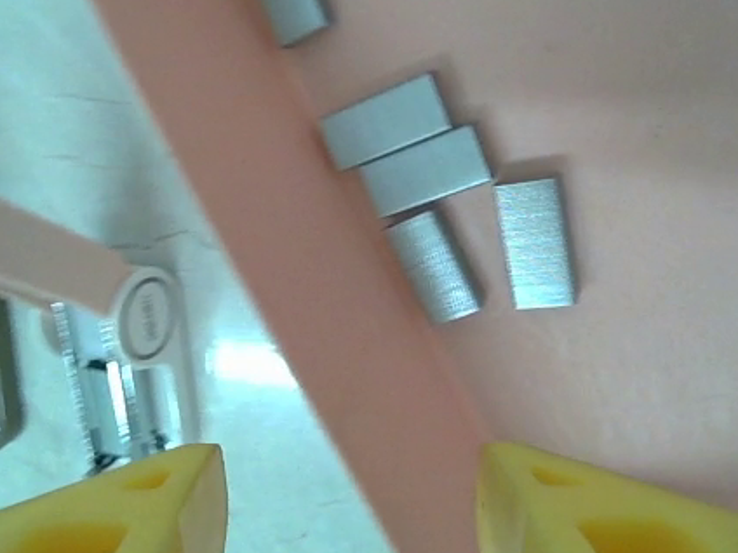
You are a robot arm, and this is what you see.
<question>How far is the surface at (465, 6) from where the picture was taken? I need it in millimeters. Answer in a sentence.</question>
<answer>The distance between the lens and the surface at (465, 6) is 135 millimeters.</answer>
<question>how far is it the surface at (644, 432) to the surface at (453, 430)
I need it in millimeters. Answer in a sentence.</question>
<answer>Measured point to point, the surface at (644, 432) and the surface at (453, 430) are 41 millimeters apart.</answer>
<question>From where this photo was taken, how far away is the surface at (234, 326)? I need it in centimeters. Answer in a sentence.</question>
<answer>The camera sees the surface at (234, 326) at a depth of 18.2 centimeters.</answer>
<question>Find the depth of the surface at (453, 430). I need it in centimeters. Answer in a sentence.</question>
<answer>The surface at (453, 430) appears at a camera distance of 15.8 centimeters.</answer>
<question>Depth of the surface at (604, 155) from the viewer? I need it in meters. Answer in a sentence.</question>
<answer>Seen from the camera, the surface at (604, 155) lies at a depth of 0.136 meters.</answer>
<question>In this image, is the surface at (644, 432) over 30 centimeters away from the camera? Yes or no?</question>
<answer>No</answer>
